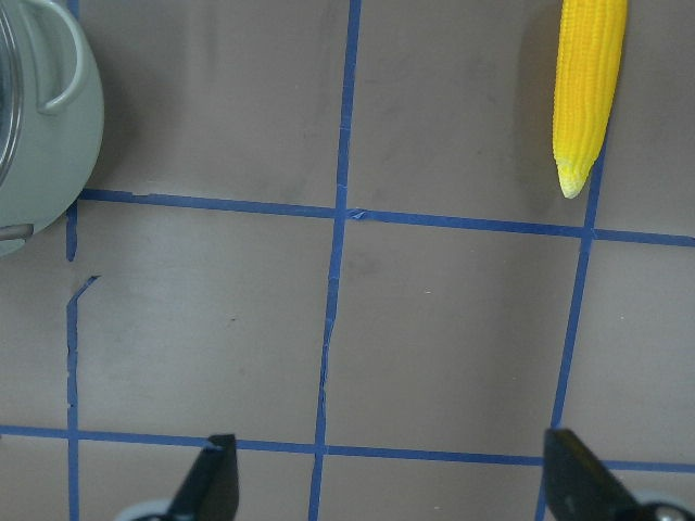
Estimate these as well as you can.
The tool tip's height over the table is 13 in.
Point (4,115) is 5 in above the table.
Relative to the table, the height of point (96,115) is 2 in.
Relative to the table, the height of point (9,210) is 5 in.
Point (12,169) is 5 in above the table.
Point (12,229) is 4 in above the table.
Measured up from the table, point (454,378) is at 0 in.
